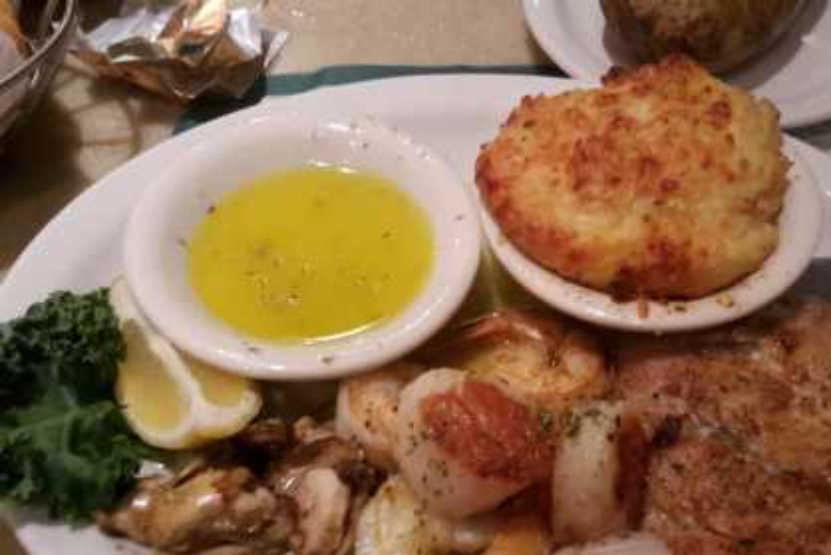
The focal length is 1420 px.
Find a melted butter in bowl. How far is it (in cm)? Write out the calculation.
Position in the image: (303, 245)
Edge pixels: (124, 257), (478, 237)
Apparent size = sqrt((478 - 124)^2 + (257 - 237)^2) = 355 px
Real size ≈ 10.7 cm
Depth = focal length * real size / apparent size = 1420 * 10.7 / 355 = 42.8 cm
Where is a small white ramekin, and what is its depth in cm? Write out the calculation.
Position in the image: (255, 162)
Edge pixels: (124, 253), (478, 225)
Apparent size = sqrt((478 - 124)^2 + (253 - 225)^2) = 355 px
Real size ≈ 10.6 cm
Depth = focal length * real size / apparent size = 1420 * 10.6 / 355 = 42.4 cm
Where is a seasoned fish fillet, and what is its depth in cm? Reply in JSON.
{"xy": [772, 488], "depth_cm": 37.7}
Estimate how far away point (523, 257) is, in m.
0.41
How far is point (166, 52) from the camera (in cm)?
51.4
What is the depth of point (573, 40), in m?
0.53
